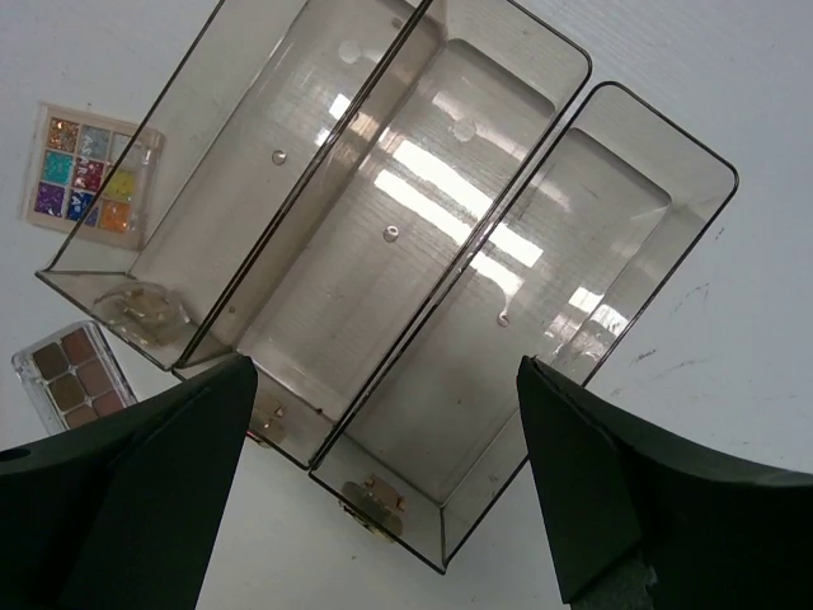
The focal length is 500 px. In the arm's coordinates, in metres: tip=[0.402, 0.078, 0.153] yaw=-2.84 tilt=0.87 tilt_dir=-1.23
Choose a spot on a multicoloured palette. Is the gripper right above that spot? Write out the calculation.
Multicoloured palette: at (71, 177)
Spot straight below the gripper: (402, 344)
Error right in the picture ≈ -0.199 m
Error up in the picture ≈ 0.093 m
Picture right, in the arm's axes = (cos(yaw), sin(yaw)) = (cos(-2.84), sin(-2.84)) = (-0.955, -0.297)
Picture up, in the arm's axes = (-sin(yaw), cos(yaw)) = (0.297, -0.955)
Move = error right × picture right + error up × picture up = -0.199 × (-0.955, -0.297) + 0.093 × (0.297, -0.955) = (0.218, -0.030) m
New position = tip + move = (0.402, 0.078) + (0.218, -0.030) = (0.620, 0.048) m
Distance to move = √(0.218² + (-0.030)²) = 0.220 m
Lined up (within 0.02 m)? 0.220 ≥ 0.02, so no
